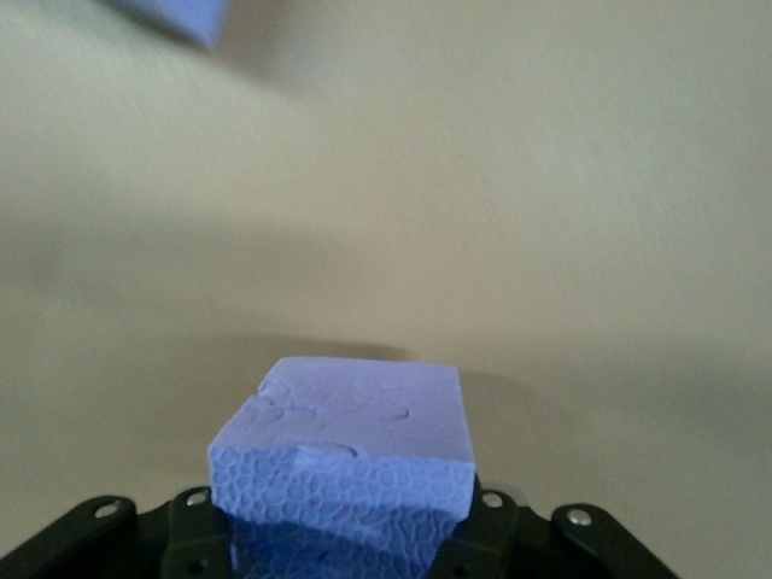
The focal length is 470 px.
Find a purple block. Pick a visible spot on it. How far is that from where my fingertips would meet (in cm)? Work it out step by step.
Where the fingertips would meet: at (360, 471), depth ≈ 16.4 cm
Purple block: at (341, 469), depth ≈ 10.0 cm
Ahead = object depth - fingertip depth = 10.0 - 16.4 = -6.4 cm
Right of the fingertips ≈ 0.0 cm
Down from the fingertips ≈ -2.5 cm
Total distance = √(ahead² + right² + down²) = √((-6.4)² + 0.0² + (-2.5)²) = 6.9 cm
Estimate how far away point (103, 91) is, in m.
0.177
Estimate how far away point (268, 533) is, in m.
0.104
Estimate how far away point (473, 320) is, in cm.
18.6
